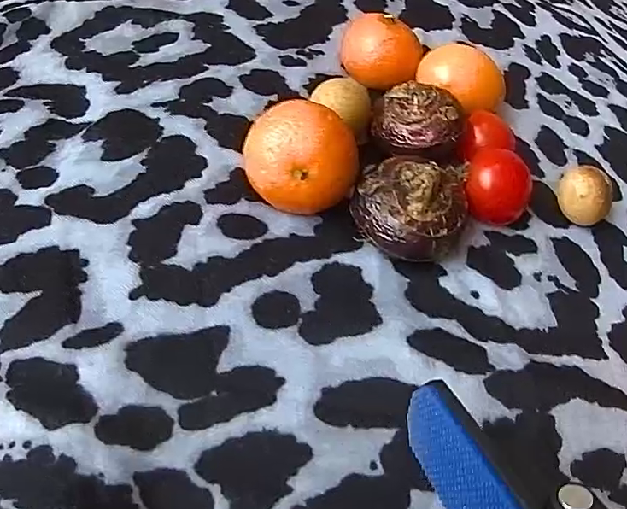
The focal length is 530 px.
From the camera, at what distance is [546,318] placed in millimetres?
180

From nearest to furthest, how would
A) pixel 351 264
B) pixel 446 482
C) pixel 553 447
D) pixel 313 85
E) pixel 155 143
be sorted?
pixel 446 482, pixel 553 447, pixel 351 264, pixel 155 143, pixel 313 85

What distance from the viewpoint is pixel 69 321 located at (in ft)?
0.477

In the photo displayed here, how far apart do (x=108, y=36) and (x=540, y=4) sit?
1.032 feet

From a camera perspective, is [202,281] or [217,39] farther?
[217,39]

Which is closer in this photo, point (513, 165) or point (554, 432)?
point (554, 432)

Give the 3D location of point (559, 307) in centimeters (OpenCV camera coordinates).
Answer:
(9.5, 2.0, 18.4)

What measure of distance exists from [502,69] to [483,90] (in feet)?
0.247

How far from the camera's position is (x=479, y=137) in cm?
21.0

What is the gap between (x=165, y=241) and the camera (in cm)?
17.3

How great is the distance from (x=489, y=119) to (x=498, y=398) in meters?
0.118

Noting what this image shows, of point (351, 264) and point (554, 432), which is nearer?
point (554, 432)

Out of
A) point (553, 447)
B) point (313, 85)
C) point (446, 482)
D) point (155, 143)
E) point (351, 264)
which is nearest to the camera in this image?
point (446, 482)

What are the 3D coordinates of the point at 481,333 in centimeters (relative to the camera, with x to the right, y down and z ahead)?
(5.8, 2.6, 17.1)

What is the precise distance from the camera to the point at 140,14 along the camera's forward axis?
0.250m

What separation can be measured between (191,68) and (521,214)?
0.542 ft

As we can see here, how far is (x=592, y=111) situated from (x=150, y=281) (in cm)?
26.3

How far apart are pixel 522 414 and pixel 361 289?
6.8cm

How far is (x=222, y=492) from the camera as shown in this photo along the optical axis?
125 millimetres

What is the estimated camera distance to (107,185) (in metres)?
0.185

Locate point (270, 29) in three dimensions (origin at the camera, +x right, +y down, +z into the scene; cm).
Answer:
(-1.9, -12.2, 26.7)

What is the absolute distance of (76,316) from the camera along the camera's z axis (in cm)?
14.8

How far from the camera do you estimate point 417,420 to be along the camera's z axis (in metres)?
0.113
